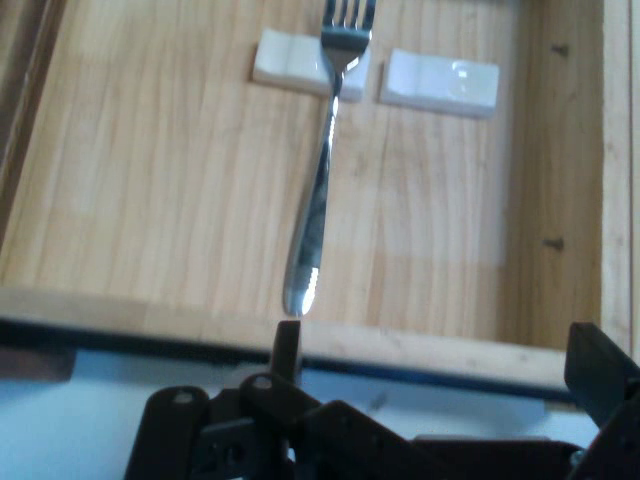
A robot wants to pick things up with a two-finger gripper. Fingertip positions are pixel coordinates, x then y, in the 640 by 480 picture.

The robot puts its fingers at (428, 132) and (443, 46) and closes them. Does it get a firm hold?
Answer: Yes

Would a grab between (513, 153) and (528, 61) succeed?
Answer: No

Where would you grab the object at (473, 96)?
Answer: [[432, 125], [442, 52]]

